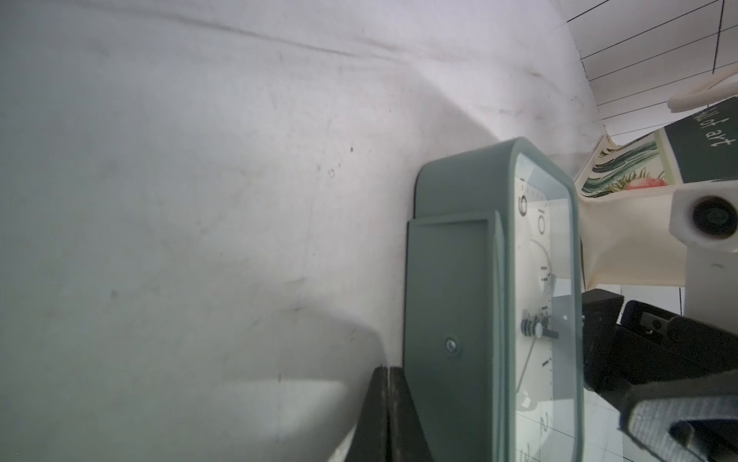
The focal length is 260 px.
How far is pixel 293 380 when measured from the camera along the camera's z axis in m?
0.075

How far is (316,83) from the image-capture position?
0.080m

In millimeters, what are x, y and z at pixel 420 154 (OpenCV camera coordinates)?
(17, -32, 115)

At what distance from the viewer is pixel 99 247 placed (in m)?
0.050

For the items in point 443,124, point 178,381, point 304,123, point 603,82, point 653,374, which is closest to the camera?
point 178,381

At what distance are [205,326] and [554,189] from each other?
15.1cm

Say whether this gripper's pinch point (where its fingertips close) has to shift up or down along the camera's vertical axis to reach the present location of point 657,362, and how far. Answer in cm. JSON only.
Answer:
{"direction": "down", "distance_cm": 2.6}

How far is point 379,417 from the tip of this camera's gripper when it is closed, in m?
0.026

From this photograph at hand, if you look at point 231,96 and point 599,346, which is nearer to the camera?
point 231,96

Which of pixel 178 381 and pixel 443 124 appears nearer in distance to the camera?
pixel 178 381

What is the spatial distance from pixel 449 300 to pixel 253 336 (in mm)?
61

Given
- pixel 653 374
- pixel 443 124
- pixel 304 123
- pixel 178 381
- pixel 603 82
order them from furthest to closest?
pixel 603 82
pixel 653 374
pixel 443 124
pixel 304 123
pixel 178 381

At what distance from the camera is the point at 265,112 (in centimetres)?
7.0

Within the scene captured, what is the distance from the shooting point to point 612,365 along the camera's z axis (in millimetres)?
180

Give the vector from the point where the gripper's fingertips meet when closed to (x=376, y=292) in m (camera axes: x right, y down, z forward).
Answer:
(-0.002, -0.029, 0.002)

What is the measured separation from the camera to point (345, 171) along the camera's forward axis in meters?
0.088

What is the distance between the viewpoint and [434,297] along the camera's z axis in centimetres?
9.5

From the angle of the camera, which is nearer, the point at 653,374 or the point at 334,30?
the point at 334,30

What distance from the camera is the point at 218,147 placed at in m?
0.063

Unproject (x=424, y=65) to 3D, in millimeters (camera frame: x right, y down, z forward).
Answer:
(19, -70, 117)

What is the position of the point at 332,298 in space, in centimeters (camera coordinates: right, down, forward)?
(-1.6, 2.0, 8.5)

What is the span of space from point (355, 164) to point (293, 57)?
3.4cm

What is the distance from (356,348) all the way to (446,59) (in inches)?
5.15

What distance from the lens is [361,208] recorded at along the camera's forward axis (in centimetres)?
9.3

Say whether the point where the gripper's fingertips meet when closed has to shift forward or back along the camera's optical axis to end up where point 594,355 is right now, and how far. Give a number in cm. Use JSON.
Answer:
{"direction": "forward", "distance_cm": 8.2}

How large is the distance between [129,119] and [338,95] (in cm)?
5.4

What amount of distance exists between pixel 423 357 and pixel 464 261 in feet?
0.120
